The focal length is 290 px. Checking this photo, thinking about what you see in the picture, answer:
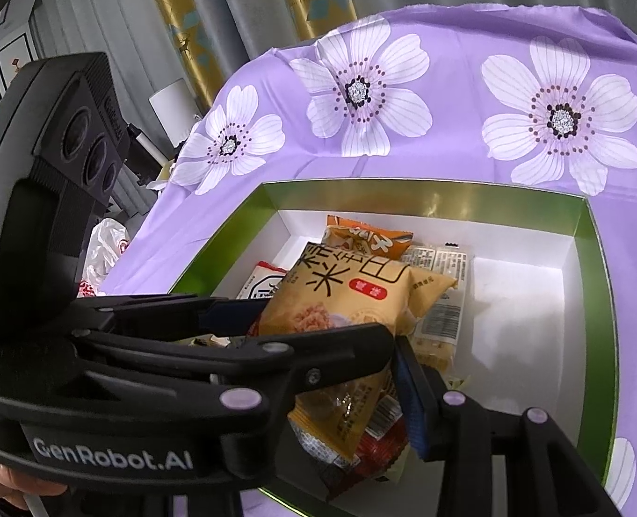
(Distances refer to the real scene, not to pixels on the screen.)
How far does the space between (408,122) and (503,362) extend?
1.143 ft

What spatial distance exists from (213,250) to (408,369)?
188 millimetres

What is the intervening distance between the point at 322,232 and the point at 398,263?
0.160 m

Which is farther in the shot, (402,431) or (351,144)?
(351,144)

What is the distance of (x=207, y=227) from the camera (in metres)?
0.380

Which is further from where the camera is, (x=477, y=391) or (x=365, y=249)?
(x=365, y=249)

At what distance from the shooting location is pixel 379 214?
8.74 inches

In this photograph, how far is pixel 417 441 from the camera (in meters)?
0.064

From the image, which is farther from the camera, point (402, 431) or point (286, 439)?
point (286, 439)

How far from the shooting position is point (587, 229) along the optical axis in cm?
11.4

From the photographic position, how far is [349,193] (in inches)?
8.71

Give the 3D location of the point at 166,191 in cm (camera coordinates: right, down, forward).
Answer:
(-29.5, -13.0, 49.0)

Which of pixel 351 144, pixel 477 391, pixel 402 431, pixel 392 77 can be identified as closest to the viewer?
pixel 402 431

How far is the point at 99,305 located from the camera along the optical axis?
9.9 centimetres

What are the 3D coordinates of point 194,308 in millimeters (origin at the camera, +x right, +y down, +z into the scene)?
(-60, 24, 128)

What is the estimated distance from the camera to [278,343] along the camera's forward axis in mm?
72

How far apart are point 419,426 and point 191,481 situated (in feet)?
0.195

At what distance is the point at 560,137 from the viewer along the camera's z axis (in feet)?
0.782

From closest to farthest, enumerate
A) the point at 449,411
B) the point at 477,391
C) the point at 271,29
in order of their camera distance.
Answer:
the point at 449,411, the point at 477,391, the point at 271,29

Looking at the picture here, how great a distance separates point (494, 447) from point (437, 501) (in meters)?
0.091

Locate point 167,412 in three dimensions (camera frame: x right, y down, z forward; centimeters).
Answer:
(-2.6, 2.5, 3.8)

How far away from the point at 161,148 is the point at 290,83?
1213 millimetres

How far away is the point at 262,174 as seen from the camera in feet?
1.449
